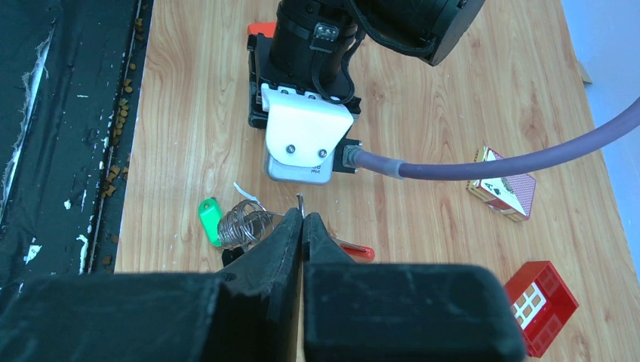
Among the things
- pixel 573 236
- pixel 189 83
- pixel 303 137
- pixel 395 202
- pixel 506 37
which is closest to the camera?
pixel 303 137

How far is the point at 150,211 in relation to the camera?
11.77 inches

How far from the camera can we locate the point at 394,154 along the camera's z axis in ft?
1.336

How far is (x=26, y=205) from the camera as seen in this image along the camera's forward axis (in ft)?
0.882

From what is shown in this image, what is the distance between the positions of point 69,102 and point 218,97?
13.6cm

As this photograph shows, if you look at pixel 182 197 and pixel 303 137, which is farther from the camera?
pixel 182 197

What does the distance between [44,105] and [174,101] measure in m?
0.111

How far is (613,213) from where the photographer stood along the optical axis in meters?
0.517

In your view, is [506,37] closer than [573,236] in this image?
No

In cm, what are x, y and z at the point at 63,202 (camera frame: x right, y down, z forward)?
(-22.0, 2.0, 27.9)

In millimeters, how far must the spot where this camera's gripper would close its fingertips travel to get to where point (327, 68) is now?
133

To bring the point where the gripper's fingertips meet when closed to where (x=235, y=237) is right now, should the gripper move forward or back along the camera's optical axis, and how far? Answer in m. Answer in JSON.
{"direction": "forward", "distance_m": 0.139}

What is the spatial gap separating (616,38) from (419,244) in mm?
541

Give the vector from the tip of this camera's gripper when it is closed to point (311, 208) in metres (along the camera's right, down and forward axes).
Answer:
(0.000, 0.014, 0.203)

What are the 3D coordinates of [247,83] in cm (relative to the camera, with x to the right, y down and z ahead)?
(-7.8, -10.9, 36.6)

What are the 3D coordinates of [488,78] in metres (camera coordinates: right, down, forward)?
(0.269, -0.157, 0.503)

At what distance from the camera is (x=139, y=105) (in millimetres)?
321

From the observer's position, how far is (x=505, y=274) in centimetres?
41.3

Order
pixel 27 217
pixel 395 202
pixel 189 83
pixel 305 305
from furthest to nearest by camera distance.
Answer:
pixel 395 202 > pixel 189 83 > pixel 27 217 > pixel 305 305

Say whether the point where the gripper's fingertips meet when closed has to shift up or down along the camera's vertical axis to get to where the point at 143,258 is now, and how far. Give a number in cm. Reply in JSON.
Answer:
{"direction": "down", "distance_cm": 5.3}

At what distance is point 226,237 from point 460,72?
417 millimetres

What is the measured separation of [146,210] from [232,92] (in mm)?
153

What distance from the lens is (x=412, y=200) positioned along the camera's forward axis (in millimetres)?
397

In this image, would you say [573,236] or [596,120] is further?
[596,120]

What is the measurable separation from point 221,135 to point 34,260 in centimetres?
19.0

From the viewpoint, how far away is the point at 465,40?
510mm

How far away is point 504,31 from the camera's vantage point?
55.1 centimetres
